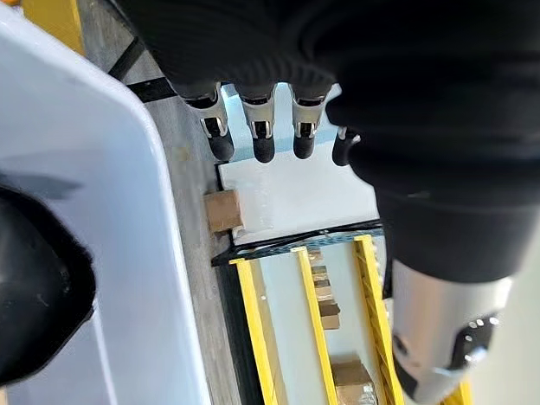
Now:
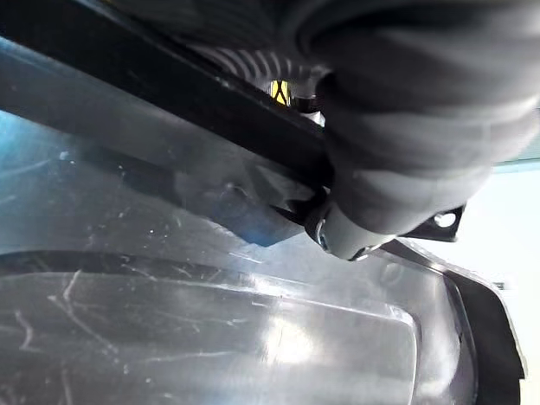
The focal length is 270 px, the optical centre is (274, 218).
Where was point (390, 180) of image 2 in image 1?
moved
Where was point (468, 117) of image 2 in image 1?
moved
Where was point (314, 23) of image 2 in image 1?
on the gripper
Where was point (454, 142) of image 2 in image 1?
moved
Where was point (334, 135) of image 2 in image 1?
on the gripper
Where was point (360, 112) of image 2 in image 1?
on the gripper
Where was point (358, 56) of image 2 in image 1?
on the gripper
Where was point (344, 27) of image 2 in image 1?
on the gripper
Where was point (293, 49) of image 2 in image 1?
on the gripper
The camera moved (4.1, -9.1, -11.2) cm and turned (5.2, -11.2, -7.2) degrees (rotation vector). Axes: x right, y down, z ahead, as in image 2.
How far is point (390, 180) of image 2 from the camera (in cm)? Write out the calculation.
Same point in image 1: it moved, so can't triangulate
Depth ≈ 10.2 cm
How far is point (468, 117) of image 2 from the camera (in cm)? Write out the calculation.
Same point in image 1: it moved, so can't triangulate
Depth ≈ 7.5 cm
